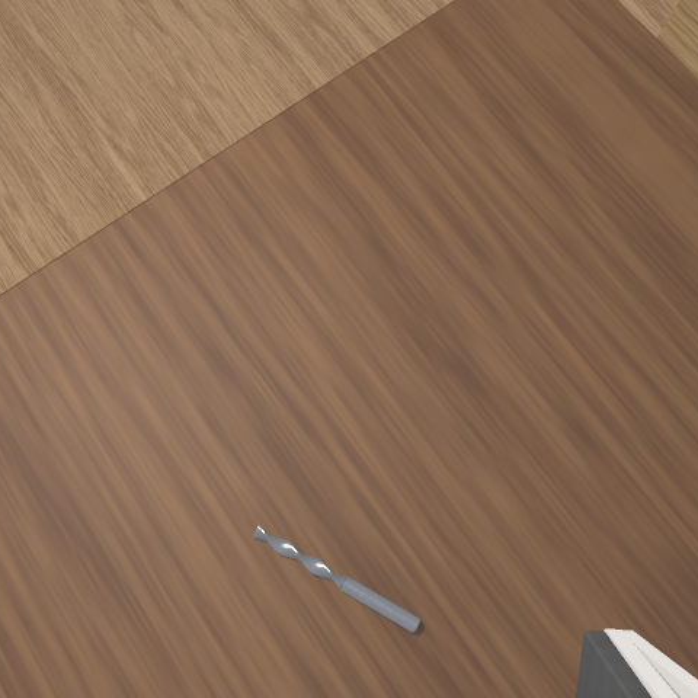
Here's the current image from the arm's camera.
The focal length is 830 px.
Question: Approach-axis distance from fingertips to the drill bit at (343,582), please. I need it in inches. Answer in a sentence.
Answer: For the fingertips to be even with the drill bit at (343,582), the arm must advance 9.6 in.

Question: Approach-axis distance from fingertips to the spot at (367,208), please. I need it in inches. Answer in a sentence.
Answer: For the fingertips to be even with the spot at (367,208), the arm must advance 13.1 in.

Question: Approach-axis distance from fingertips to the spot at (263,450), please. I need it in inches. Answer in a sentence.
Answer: For the fingertips to be even with the spot at (263,450), the arm must advance 11.0 in.

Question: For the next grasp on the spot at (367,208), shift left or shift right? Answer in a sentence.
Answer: In this image, the spot at (367,208) sits on the gripper's right.

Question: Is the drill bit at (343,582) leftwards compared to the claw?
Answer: no

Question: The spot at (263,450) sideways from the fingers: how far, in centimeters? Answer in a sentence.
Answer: The lateral move that lines the hand up with the spot at (263,450) is 1.0 cm to the right.

